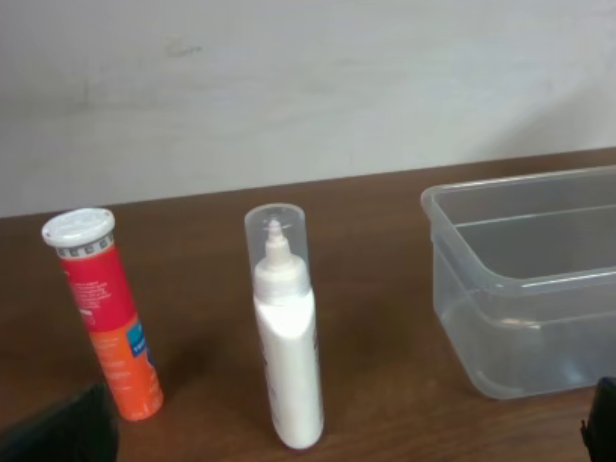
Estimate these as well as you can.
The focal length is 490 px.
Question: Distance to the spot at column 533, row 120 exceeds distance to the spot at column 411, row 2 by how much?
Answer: 8.7cm

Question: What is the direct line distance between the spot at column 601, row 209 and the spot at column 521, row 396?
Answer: 17.5cm

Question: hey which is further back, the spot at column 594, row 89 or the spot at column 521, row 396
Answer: the spot at column 594, row 89

